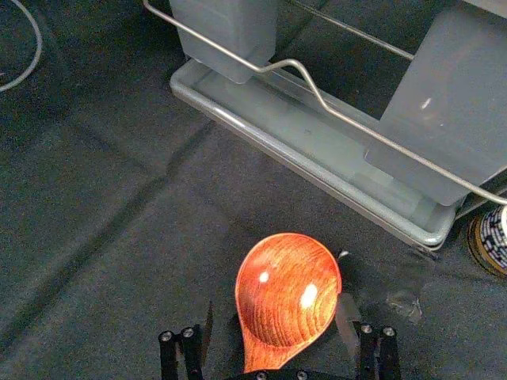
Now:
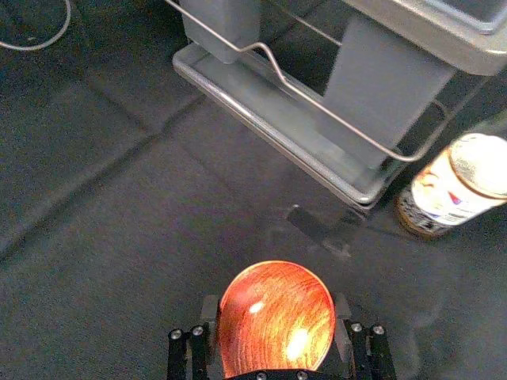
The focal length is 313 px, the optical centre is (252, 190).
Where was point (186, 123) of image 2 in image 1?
[195, 160]
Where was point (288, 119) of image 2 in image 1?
[320, 142]
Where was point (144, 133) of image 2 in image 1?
[145, 178]
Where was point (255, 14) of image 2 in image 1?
[271, 18]
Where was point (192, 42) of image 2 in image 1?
[190, 59]
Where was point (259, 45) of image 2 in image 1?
[289, 63]
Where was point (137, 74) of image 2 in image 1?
[129, 105]
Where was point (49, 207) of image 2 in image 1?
[38, 288]
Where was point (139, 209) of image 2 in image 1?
[149, 279]
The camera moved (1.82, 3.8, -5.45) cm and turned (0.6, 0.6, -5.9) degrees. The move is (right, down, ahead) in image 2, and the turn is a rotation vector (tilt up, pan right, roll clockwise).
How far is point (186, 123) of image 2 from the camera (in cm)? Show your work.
Same point in image 1: (195, 160)
Lens distortion: small
With the camera's turn undone = (195, 160) rotated by (-0.6, -0.6, 5.9) degrees = (195, 157)
Parallax in y = 157 − 123 = 34 px
Pixels from centre = 157 − 190 = -33 px
Depth = (focal length × move down − pixels from centre × move ahead) / parallax = (313 × 3.8 − (-33) × (-5.45)) / 34 = (1189.4 − 179.85) / 34 = 1009.55 / 34 = 29.7 cm
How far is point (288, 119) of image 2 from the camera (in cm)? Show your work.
Same point in image 1: (320, 142)
Lens distortion: small
With the camera's turn undone = (320, 142) rotated by (-0.6, -0.6, 5.9) degrees = (321, 152)
Parallax in x = 321 − 288 = 33 px
Pixels from centre = 321 − 252 = 69 px
Depth = (focal length × move right − pixels from centre × move ahead) / parallax = (313 × 1.82 − 69 × (-5.45)) / 33 = (569.66 − (-376.05)) / 33 = 945.71 / 33 = 28.7 cm
